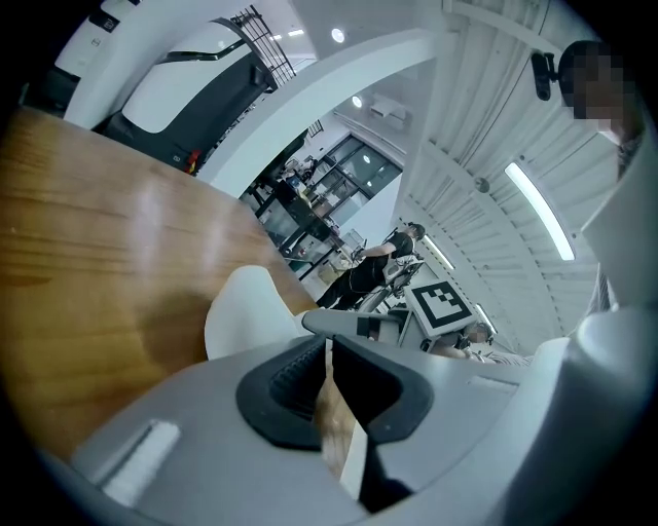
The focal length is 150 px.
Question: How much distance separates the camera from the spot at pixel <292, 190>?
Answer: The range from the camera to the spot at pixel <292, 190> is 114 cm.

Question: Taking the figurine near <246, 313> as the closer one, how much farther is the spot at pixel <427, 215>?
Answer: Relative to the figurine near <246, 313>, the spot at pixel <427, 215> is further back by 324 cm.

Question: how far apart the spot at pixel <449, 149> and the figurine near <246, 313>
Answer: The direct distance between the spot at pixel <449, 149> and the figurine near <246, 313> works out to 281 cm.

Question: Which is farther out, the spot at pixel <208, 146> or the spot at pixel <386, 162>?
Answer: For the spot at pixel <208, 146> versus the spot at pixel <386, 162>, the deeper object is the spot at pixel <386, 162>.

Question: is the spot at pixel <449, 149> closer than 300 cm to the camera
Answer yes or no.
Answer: yes

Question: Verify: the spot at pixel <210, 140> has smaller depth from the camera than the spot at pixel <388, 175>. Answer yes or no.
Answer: yes

